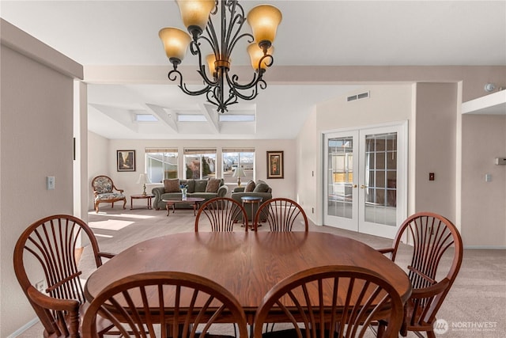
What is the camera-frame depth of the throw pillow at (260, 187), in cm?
542.6
